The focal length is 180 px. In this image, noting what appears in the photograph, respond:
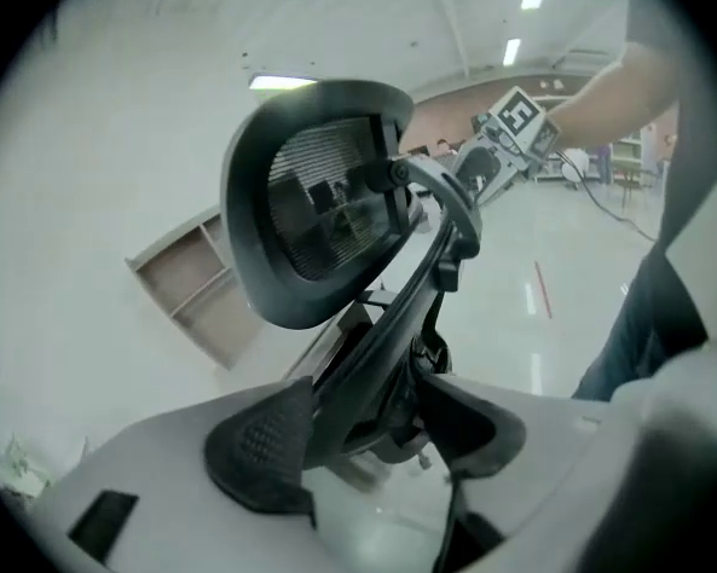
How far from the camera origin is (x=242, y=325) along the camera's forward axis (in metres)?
0.854

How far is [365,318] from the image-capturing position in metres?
1.060

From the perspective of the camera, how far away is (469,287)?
1.497 meters

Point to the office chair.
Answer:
[319,202]

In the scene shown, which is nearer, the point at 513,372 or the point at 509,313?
the point at 513,372

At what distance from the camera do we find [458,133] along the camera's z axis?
10.996ft

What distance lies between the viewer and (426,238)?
257.8cm

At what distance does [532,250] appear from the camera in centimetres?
148.2

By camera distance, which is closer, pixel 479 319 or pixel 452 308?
pixel 479 319

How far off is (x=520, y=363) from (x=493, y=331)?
29.3cm

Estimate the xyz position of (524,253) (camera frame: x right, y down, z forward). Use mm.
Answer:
(1751, -359, 1514)

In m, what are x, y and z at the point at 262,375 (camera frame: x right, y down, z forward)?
(-0.365, 0.337, 0.615)

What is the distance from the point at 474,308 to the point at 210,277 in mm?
1724

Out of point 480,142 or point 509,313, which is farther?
point 509,313

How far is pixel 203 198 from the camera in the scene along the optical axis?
0.676 m

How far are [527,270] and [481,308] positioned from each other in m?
0.705

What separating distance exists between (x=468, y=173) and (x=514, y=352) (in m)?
1.190

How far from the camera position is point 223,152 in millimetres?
698
